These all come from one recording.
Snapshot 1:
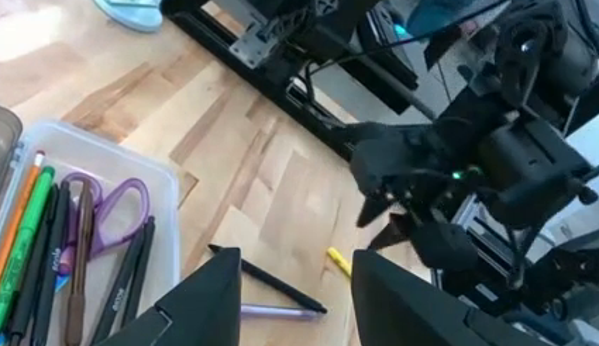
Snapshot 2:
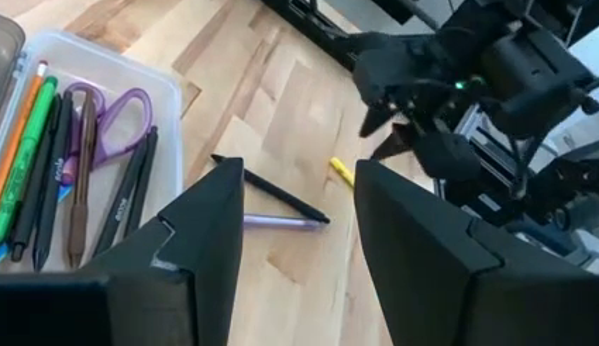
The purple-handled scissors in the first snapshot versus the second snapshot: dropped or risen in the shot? dropped
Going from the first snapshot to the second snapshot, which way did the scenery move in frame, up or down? up
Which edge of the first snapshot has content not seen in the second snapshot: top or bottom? top
